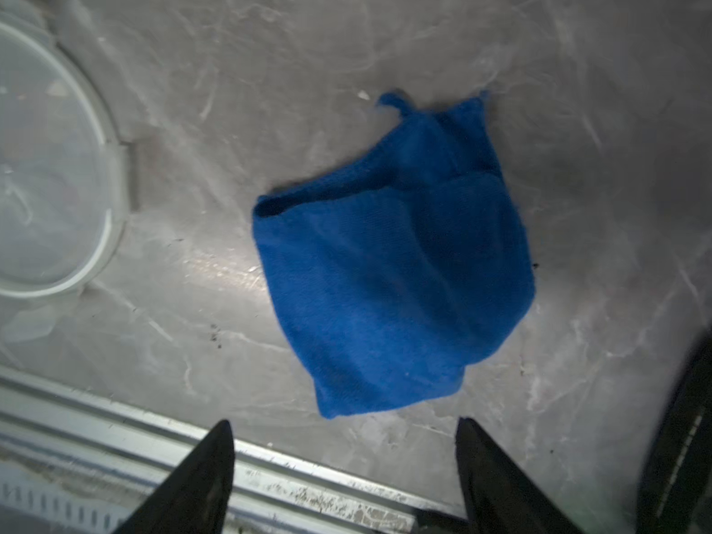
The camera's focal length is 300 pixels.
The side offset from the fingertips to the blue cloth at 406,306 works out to 3.5 cm to the right.
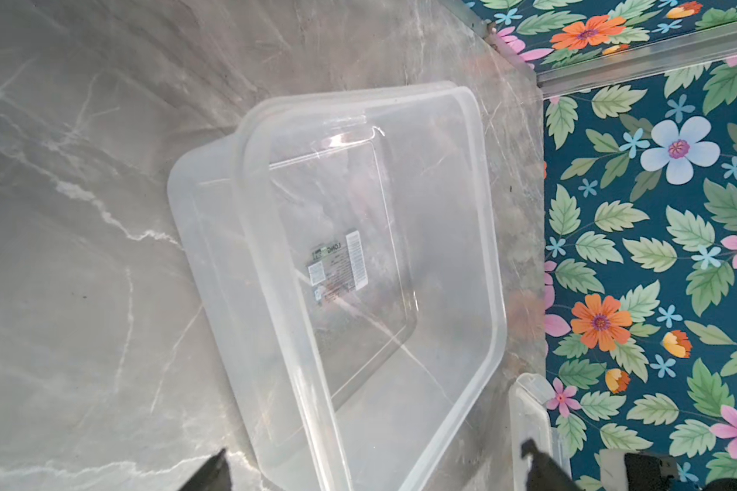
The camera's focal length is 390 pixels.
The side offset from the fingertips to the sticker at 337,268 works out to 3.1 cm to the left.
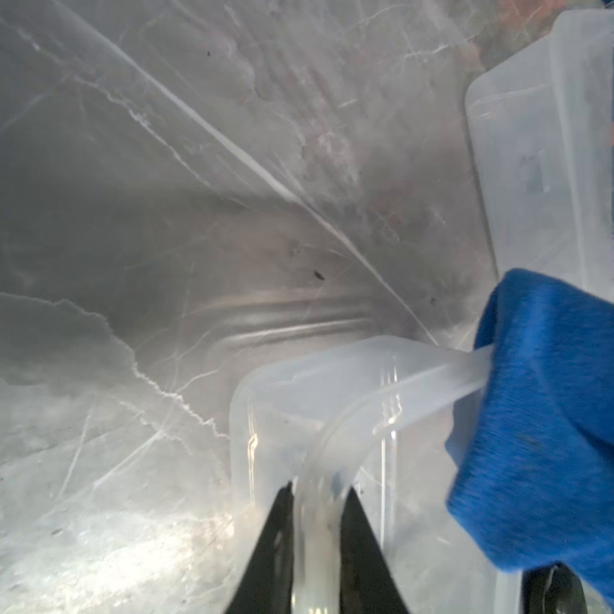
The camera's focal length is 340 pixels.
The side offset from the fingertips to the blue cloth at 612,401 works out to 8.8 cm to the right.
